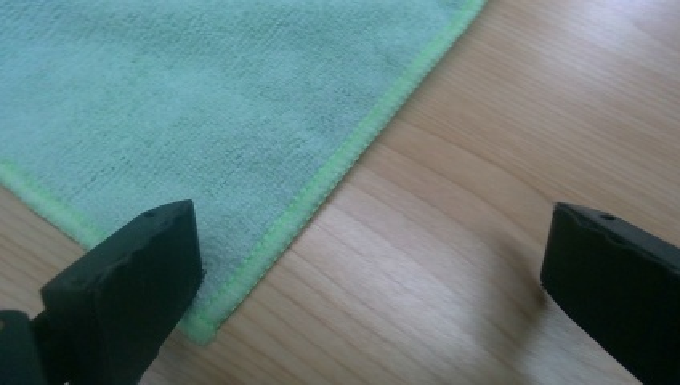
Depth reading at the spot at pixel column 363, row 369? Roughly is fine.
about 0.09 metres
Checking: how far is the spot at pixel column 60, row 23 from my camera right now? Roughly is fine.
about 0.13 metres
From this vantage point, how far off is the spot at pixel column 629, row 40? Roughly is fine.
about 0.14 metres
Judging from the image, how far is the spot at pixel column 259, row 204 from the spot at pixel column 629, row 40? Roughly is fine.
about 0.16 metres
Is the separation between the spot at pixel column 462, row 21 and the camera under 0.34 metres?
yes
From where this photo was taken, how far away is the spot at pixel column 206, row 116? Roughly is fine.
about 0.12 metres
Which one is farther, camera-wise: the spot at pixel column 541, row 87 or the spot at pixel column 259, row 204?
the spot at pixel column 541, row 87
